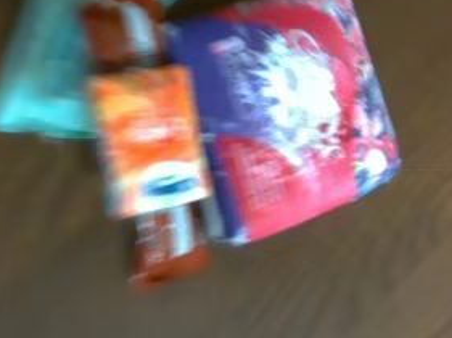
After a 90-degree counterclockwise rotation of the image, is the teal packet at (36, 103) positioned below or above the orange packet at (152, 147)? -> below
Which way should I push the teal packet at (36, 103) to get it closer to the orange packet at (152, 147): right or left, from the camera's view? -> right
